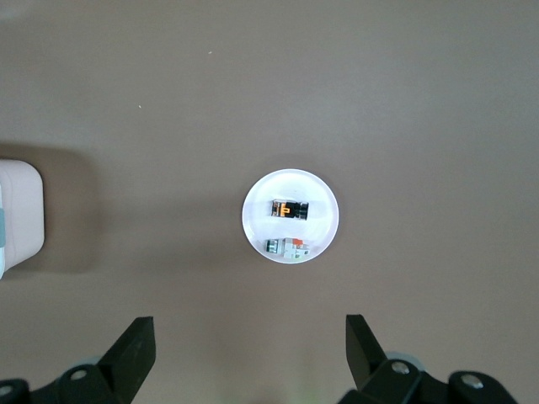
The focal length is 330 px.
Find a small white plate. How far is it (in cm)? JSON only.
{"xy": [298, 185], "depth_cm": 62.9}
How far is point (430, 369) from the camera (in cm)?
68.3
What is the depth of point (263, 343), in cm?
68.7
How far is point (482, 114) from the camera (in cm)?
59.8
